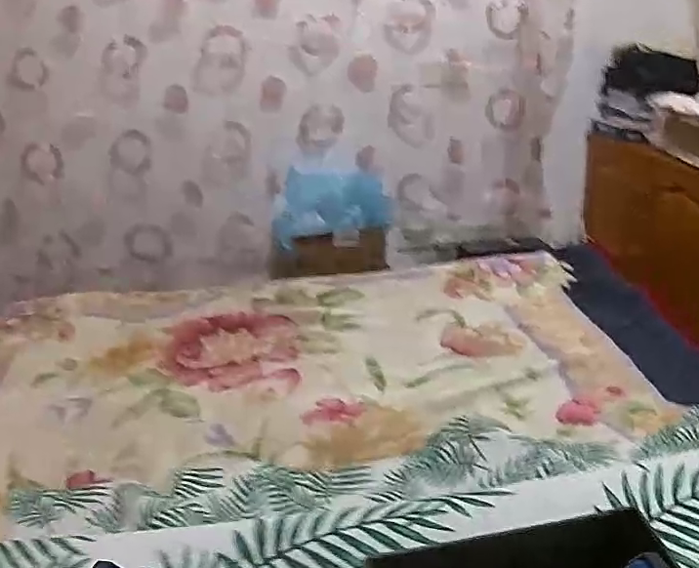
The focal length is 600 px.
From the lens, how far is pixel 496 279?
1.356m

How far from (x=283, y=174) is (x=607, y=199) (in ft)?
3.870

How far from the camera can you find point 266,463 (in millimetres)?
768

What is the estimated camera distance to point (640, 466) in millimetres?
338

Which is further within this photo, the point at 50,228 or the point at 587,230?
the point at 587,230

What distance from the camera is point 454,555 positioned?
0.743ft

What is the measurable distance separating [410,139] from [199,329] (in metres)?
1.172

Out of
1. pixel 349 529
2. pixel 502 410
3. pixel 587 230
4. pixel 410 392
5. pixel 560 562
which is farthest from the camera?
pixel 587 230

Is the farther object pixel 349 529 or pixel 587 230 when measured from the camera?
pixel 587 230

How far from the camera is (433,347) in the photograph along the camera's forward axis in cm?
109.8

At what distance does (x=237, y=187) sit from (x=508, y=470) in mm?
1558

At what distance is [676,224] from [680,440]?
120.0 centimetres

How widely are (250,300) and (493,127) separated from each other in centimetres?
120.5

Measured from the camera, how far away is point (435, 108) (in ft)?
6.650

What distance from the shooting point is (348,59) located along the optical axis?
1.942 metres

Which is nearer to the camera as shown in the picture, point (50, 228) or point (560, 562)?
point (560, 562)

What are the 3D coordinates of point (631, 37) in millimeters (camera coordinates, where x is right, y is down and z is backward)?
(1053, -1003, -2011)

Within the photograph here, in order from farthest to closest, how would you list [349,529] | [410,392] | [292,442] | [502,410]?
[410,392], [502,410], [292,442], [349,529]

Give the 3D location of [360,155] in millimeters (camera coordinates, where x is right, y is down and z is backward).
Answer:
(36, -450, -2064)

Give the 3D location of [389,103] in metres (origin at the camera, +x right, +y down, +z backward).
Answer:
(0.130, -0.627, -2.013)

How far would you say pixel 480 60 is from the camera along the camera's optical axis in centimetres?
197.0

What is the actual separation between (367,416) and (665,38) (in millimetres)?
2032

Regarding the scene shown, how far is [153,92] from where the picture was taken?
6.033ft
